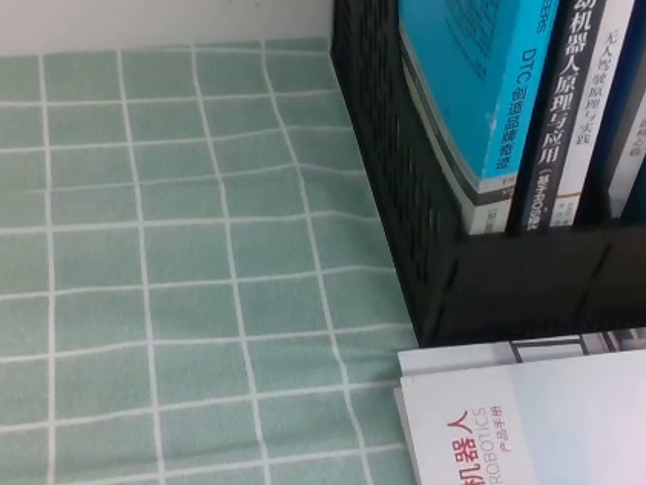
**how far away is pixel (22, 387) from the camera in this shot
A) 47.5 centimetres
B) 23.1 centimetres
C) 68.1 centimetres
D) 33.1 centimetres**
A

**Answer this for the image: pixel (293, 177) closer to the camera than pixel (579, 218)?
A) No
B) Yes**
A

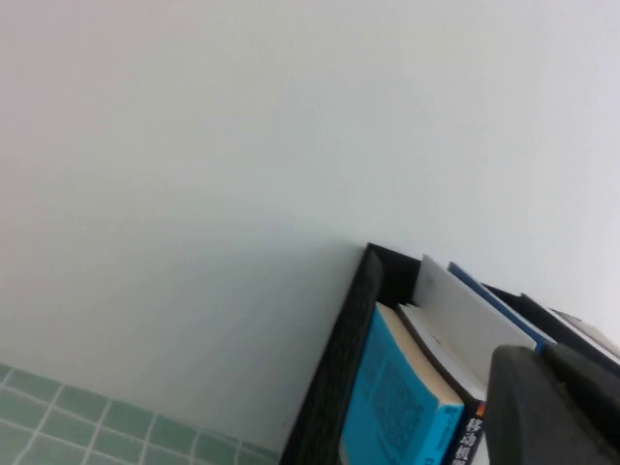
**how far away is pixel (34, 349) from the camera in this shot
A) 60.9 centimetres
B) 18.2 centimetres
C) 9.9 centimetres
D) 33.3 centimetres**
A

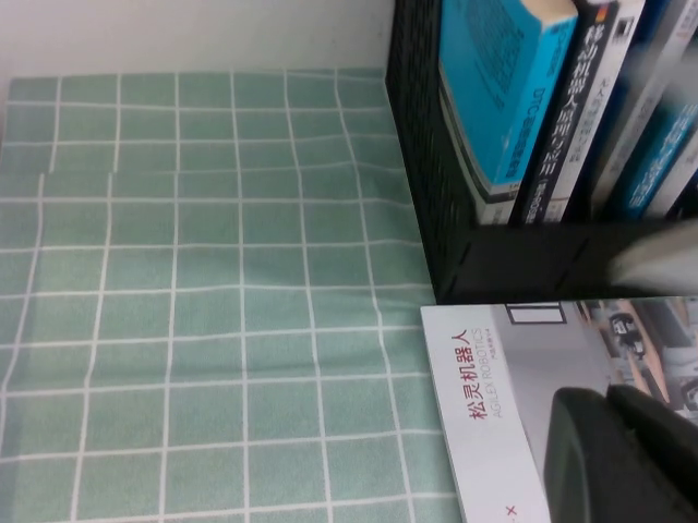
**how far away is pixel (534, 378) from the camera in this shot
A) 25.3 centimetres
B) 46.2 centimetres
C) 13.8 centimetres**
B

